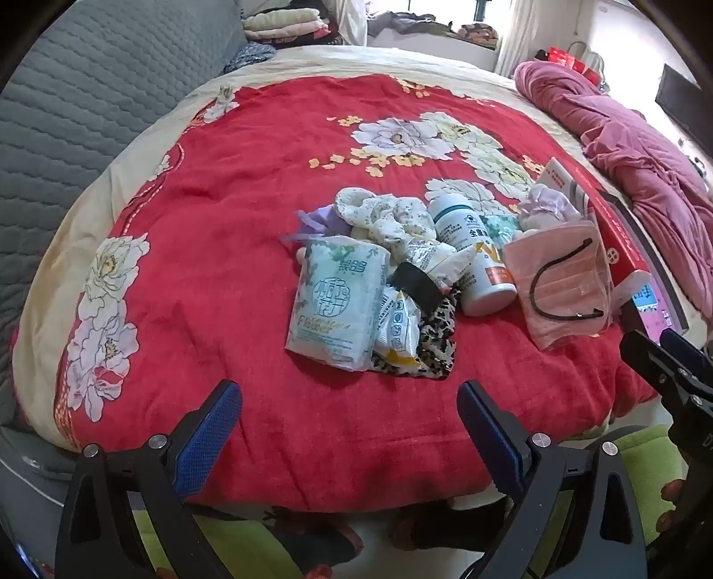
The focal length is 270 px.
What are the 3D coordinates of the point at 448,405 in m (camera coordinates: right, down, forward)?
(0.064, 0.067, 0.168)

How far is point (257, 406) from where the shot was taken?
16.2 cm

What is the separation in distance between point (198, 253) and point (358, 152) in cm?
24.7

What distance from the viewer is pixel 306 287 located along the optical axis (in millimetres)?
172

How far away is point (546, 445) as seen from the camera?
60mm

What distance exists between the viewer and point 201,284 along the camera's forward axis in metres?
0.211

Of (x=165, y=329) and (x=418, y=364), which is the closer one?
(x=418, y=364)

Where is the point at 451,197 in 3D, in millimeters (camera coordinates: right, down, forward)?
(92, -100, 230)

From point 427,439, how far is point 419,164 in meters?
0.319

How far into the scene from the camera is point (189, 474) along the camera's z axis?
0.198 ft

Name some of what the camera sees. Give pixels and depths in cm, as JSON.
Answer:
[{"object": "tissue pack", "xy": [335, 299], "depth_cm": 16.2}, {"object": "floral scrunchie", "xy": [384, 218], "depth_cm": 19.9}, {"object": "red floral blanket", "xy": [213, 214], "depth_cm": 25.7}, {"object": "leopard-print cloth", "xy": [439, 342], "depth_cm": 17.7}, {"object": "bagged pink cloth", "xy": [566, 289], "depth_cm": 17.1}, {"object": "white bottle", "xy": [472, 257], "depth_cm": 18.3}]

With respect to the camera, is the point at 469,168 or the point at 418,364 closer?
the point at 418,364

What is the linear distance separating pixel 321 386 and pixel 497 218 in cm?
22.2

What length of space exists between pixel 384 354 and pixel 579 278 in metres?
0.170

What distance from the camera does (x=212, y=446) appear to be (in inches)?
3.14

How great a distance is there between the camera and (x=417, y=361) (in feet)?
0.546

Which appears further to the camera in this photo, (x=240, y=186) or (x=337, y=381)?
(x=240, y=186)

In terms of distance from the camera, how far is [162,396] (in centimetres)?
15.7
